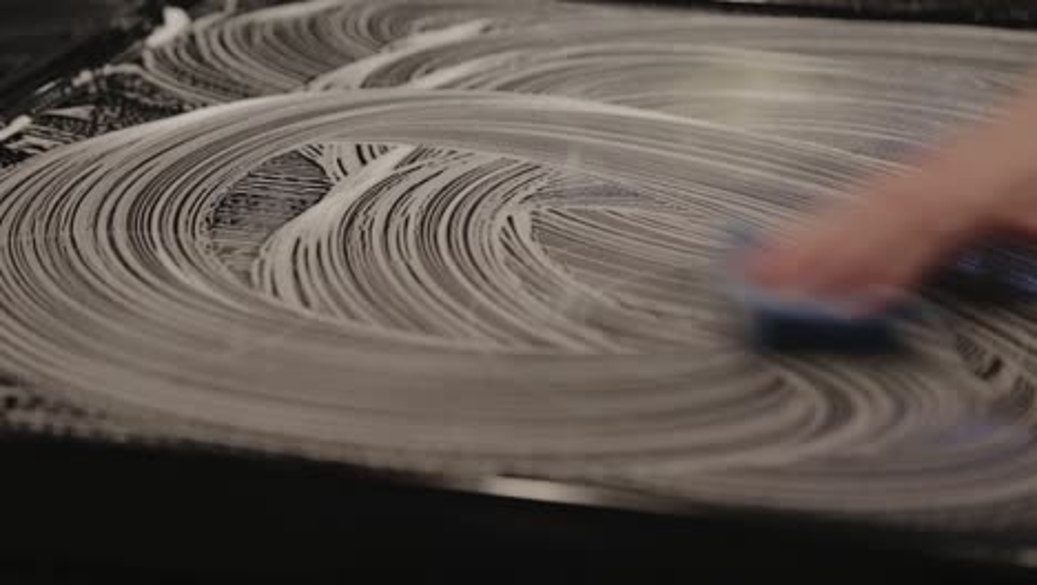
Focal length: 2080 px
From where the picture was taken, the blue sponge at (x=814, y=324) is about 136 cm away.
